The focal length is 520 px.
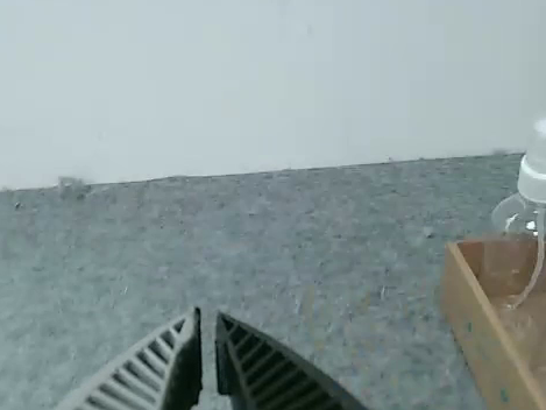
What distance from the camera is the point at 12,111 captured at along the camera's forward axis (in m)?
0.537

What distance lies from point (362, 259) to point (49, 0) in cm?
35.0

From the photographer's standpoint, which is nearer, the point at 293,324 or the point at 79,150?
the point at 293,324

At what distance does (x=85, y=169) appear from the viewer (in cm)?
58.0

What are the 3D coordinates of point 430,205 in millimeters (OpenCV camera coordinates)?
(146, 1, 494)

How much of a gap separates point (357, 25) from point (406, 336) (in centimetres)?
27.5

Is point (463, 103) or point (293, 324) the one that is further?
point (463, 103)

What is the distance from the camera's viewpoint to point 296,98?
0.529 meters

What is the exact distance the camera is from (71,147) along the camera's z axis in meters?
0.564

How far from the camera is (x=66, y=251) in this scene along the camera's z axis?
1.562 ft

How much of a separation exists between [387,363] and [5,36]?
0.439 metres

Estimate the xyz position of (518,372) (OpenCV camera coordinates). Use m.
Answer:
(0.128, 0.087, 0.274)

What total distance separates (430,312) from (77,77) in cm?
38.7

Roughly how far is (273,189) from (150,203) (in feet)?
0.409

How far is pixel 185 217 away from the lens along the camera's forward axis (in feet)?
1.649

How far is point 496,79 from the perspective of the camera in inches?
20.58

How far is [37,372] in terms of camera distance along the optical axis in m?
0.365

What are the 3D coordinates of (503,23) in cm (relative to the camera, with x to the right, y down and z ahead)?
(20.3, -15.9, 48.2)

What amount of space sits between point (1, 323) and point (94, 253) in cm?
9.6

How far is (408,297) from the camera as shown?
402 mm
